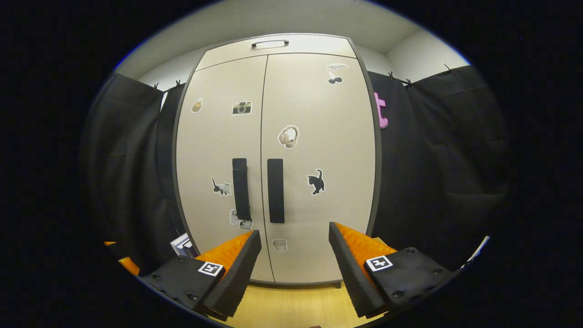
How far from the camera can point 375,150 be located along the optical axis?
295 millimetres

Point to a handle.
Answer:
[271,41]

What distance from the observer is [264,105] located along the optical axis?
299mm

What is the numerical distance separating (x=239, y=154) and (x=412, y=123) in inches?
46.40

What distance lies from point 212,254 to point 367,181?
0.324 metres

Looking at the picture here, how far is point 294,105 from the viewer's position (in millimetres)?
297

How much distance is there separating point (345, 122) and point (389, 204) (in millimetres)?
932

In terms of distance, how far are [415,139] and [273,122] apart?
1.085 m

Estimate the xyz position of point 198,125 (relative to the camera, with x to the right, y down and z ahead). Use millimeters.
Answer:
(-244, -124, 310)

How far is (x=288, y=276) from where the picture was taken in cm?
34.9

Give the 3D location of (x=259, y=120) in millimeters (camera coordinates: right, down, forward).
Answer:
(-73, -117, 303)

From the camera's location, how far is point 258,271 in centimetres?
34.9

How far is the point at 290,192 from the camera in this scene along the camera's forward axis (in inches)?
12.37

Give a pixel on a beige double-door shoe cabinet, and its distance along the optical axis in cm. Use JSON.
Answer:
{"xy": [319, 114], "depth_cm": 29.6}

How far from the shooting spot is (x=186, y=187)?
0.331 metres

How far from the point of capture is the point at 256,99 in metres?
0.299
